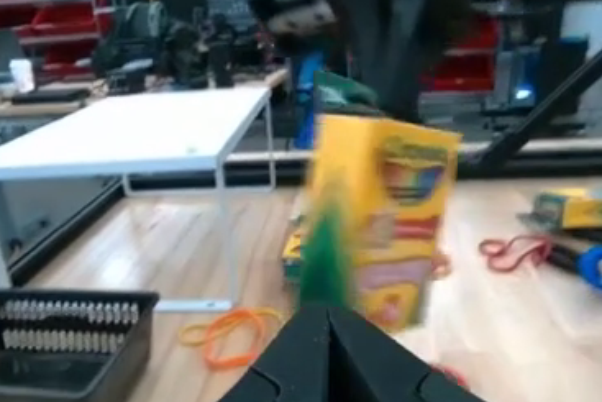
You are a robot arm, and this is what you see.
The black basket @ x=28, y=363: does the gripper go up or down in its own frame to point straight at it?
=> Down.
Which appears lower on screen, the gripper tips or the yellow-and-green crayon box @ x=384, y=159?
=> The gripper tips.
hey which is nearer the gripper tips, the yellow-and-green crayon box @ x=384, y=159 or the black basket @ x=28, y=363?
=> The yellow-and-green crayon box.
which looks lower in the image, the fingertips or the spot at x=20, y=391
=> The spot at x=20, y=391.
